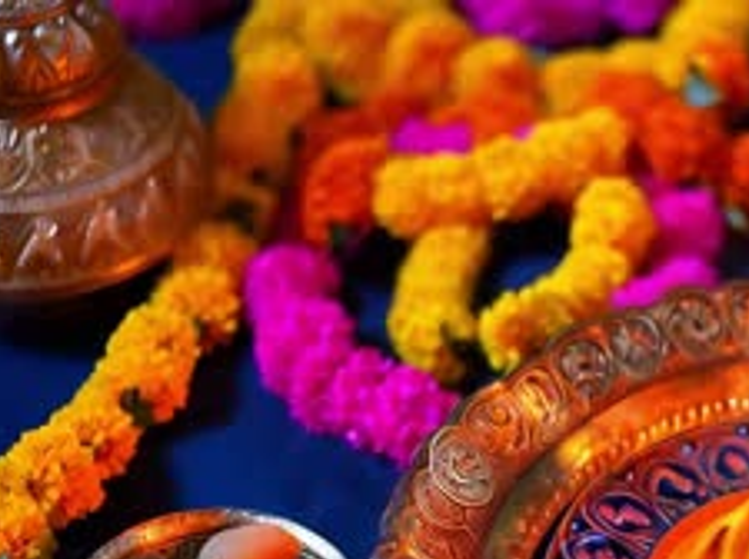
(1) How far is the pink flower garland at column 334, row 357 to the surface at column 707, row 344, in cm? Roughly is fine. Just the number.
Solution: 14
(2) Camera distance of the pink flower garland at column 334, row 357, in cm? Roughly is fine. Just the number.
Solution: 95
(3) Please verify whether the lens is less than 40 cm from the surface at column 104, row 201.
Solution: no
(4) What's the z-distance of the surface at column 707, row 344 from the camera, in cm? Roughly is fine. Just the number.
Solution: 87
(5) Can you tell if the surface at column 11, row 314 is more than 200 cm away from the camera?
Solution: no
